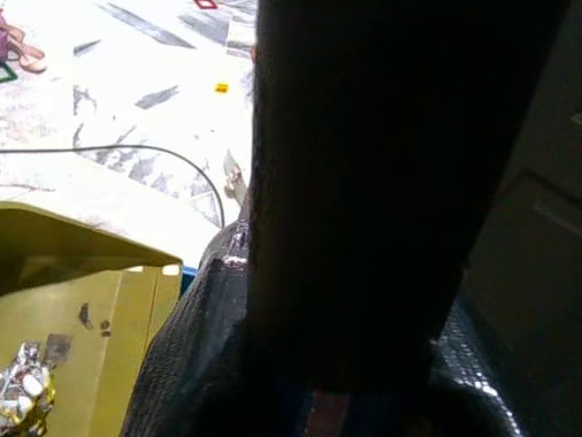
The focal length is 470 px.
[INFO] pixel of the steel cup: not in view
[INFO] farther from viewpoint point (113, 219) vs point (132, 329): point (113, 219)
